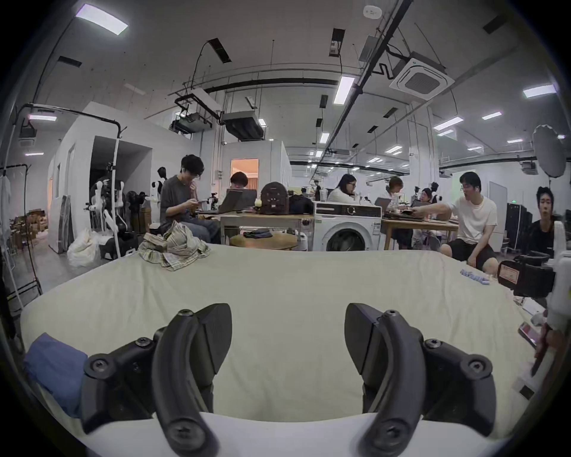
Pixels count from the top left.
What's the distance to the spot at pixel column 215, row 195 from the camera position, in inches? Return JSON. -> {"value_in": 149.9}
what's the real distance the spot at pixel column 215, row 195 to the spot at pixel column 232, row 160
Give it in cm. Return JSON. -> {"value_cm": 282.7}
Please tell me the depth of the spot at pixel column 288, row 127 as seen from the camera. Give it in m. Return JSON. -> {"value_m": 6.675}
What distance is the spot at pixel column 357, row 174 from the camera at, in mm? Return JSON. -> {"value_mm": 7363}
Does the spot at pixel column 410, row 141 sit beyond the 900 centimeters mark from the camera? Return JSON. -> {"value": false}
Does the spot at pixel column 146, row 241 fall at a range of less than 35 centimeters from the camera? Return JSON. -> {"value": false}
